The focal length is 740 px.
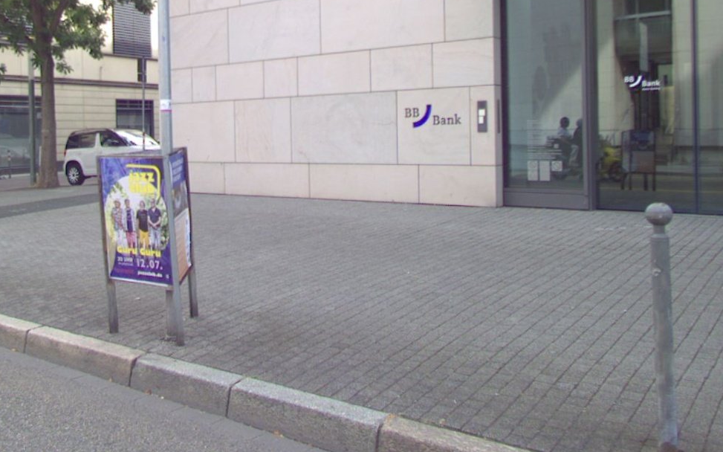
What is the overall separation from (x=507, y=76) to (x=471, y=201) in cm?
182

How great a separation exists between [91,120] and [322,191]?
2592 cm

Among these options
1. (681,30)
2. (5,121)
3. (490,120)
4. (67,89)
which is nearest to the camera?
(490,120)

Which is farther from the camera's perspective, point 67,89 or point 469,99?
point 67,89

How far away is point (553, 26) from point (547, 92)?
7.72 feet

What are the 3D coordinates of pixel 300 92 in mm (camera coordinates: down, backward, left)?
(-2185, -12448, 1020)

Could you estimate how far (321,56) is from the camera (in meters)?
12.2

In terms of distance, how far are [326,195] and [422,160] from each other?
1.79 m

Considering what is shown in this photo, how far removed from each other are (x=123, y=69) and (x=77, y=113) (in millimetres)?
3990

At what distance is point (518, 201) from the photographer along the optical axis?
36.5ft

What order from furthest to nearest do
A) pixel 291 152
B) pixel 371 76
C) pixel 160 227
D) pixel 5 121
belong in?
pixel 5 121, pixel 291 152, pixel 371 76, pixel 160 227

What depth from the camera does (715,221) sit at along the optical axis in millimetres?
9645

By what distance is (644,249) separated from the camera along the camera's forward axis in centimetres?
790

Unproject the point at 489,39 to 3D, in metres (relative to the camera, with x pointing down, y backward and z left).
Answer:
(-2.57, -10.79, -1.78)

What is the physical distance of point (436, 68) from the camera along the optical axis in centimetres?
1122

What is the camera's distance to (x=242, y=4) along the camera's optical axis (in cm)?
1284

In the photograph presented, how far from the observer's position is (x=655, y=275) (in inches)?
265

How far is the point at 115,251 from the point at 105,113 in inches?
1177

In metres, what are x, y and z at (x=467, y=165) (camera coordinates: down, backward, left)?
(-0.87, -11.21, -1.48)

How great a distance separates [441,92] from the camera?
11237 millimetres

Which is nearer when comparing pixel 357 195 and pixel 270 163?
pixel 357 195

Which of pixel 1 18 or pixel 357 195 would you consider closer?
pixel 357 195

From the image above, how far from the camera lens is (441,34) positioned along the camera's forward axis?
11.1m
